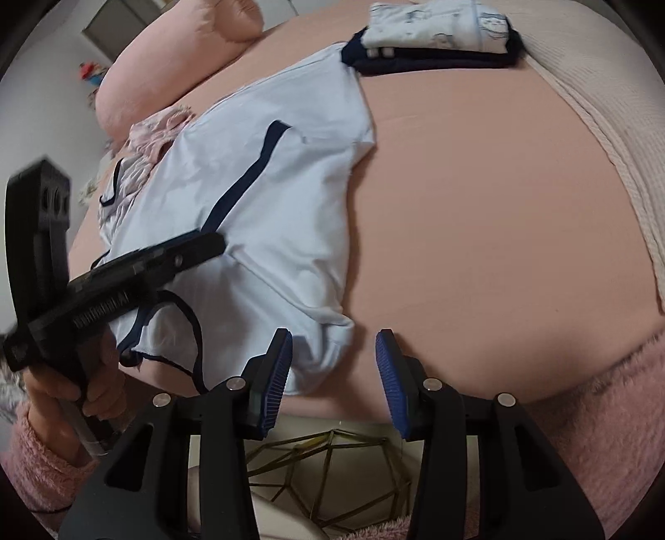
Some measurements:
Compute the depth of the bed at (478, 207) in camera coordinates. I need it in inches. Around 5.2 inches.
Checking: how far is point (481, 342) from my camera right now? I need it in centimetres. Around 10.6 centimetres.
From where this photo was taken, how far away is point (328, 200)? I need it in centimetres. Around 15.3 centimetres.
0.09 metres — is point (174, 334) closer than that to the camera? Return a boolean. False
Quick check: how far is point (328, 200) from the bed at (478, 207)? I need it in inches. Around 3.6 inches.
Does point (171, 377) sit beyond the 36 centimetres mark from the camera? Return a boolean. False
